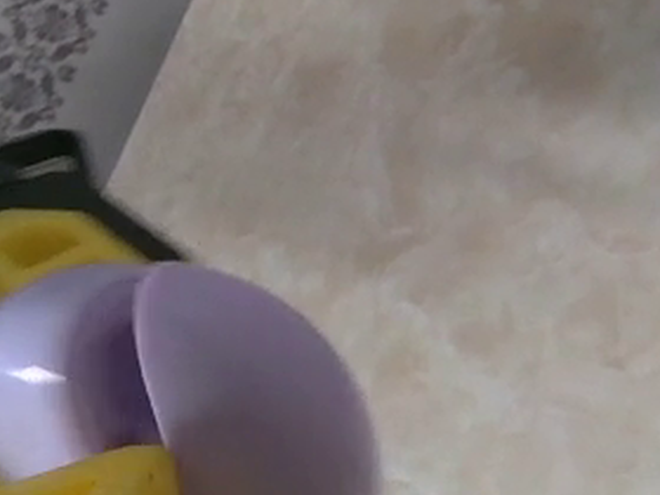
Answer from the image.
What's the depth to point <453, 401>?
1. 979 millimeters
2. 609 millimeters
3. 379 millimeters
3.

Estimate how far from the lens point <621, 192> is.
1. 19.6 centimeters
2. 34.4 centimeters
2.

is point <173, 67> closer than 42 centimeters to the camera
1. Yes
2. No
2.

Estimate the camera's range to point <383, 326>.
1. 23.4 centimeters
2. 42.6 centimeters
2.

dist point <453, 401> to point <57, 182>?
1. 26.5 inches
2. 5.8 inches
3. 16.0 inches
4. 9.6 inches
4.

